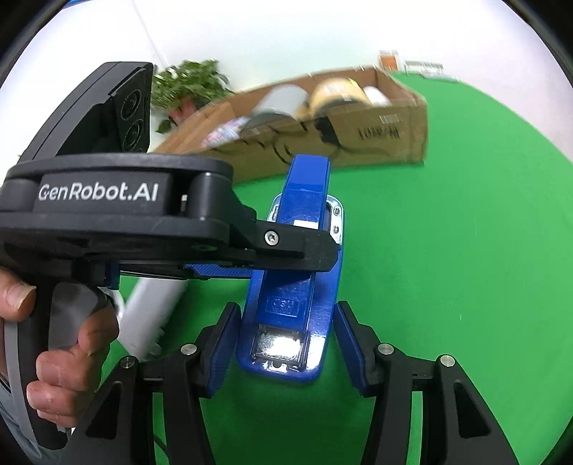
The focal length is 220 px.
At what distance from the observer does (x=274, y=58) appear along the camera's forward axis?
27.11 inches

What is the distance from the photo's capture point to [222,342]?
84mm

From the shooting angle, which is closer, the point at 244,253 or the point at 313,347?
the point at 244,253

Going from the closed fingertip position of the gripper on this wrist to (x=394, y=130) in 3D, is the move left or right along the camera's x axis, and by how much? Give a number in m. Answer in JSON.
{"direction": "right", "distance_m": 0.096}

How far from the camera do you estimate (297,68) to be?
71.7 cm

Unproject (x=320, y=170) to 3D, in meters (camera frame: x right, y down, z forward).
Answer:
(0.022, -0.050, 0.134)

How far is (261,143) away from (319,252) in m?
0.154

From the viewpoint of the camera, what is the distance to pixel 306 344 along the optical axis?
0.347ft

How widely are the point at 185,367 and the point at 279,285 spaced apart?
57 millimetres

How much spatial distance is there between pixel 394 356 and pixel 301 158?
0.127 m

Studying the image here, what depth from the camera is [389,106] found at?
0.147 meters

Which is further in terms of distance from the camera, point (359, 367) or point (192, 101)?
point (192, 101)

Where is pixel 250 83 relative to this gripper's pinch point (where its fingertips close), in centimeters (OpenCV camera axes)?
(-16.4, -79.3, 66.6)

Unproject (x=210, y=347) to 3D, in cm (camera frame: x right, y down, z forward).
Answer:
(-2.9, 3.8, 7.7)

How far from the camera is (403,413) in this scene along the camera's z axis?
43 millimetres

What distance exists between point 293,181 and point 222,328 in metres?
0.091

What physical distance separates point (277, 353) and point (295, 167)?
0.111 m

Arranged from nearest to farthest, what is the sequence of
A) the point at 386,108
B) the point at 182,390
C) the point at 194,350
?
the point at 182,390 → the point at 194,350 → the point at 386,108

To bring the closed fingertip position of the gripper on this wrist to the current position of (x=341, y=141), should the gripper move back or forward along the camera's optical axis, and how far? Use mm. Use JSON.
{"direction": "forward", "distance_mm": 55}

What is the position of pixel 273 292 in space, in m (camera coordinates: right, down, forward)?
(-0.006, 0.021, 0.104)

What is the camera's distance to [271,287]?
10.5 centimetres

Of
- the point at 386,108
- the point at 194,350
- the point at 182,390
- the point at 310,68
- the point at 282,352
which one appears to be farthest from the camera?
the point at 310,68

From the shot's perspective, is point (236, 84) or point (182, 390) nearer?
point (182, 390)

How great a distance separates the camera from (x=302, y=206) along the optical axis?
122 mm

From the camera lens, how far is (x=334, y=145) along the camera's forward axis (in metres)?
0.188

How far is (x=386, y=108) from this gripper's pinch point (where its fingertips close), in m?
0.181

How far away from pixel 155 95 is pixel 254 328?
114.6 cm
